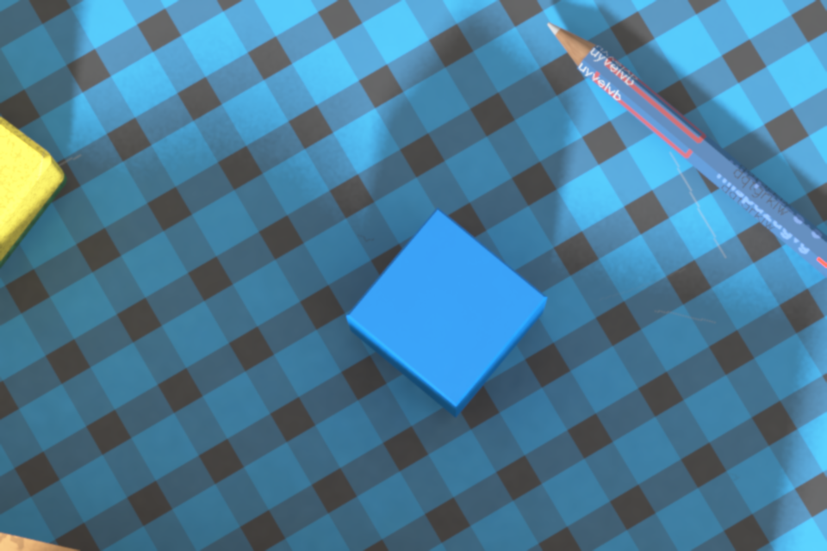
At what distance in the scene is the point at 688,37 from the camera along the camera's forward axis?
887mm

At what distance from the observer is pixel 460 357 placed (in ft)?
2.741

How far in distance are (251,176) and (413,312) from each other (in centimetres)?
7.7

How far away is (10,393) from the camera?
87.6 centimetres

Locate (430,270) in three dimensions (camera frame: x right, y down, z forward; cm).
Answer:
(0.5, -0.1, 83.9)

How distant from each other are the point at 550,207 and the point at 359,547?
0.373 feet

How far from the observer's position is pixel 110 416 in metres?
0.874

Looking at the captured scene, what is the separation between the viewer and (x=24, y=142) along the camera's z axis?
2.775ft

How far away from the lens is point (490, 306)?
0.837 m

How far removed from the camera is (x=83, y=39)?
2.916 ft

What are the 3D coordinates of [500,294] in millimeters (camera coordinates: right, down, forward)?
(24, 5, 838)

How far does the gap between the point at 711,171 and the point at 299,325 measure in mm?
128

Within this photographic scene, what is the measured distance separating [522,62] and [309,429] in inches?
4.93

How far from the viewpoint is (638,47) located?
88.7 centimetres

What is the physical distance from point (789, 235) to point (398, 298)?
0.392ft

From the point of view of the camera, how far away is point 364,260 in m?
0.879

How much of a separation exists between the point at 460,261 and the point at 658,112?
0.081m

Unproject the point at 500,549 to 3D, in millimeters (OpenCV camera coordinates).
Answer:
(25, 79, 868)
